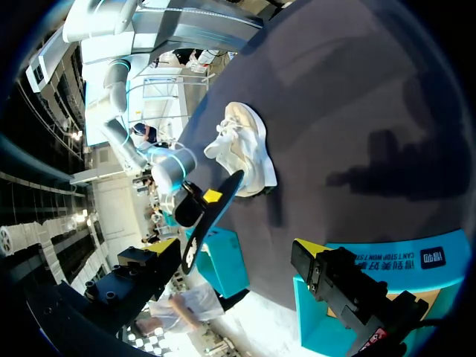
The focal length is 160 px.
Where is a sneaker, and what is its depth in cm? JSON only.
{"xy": [242, 145], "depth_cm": 37.8}
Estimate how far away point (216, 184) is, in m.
0.717
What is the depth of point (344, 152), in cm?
25.3
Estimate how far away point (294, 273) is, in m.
0.407
